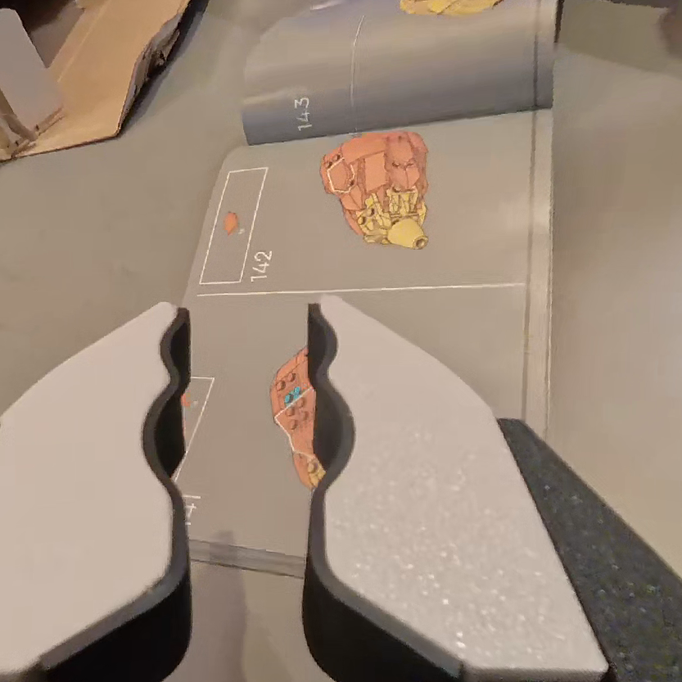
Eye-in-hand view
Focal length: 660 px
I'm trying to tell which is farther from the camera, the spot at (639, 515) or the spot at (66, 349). The spot at (66, 349).
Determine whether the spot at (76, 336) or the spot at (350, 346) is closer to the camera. The spot at (350, 346).
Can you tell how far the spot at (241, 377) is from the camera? 21.9 cm.
